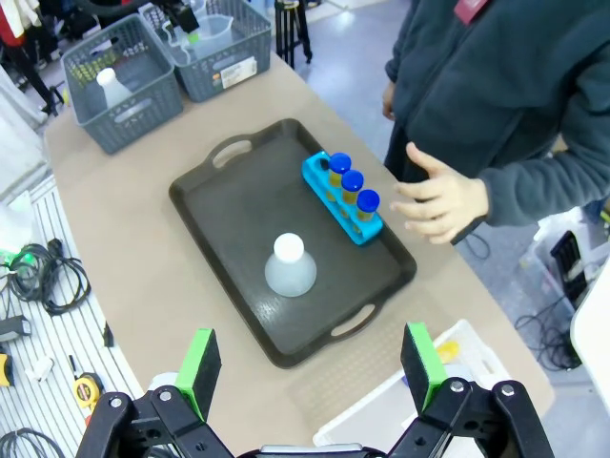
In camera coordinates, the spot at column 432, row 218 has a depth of 41.5 cm.
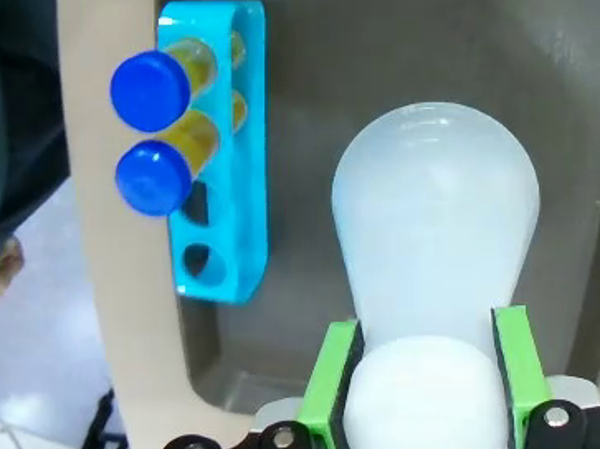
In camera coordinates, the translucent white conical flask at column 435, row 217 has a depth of 17.6 cm.
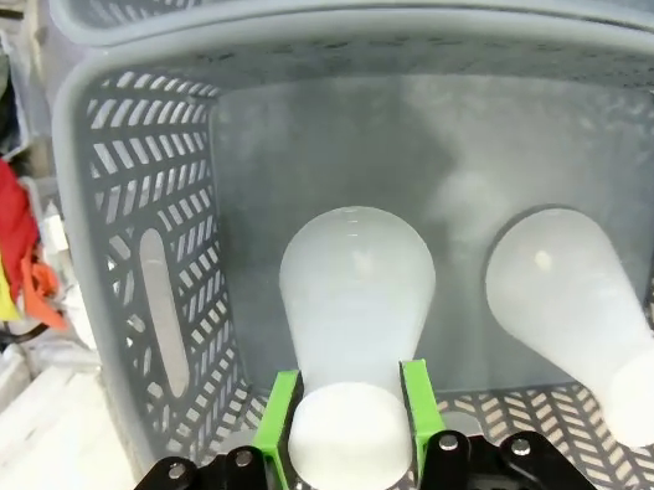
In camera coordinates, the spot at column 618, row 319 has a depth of 16.2 cm.
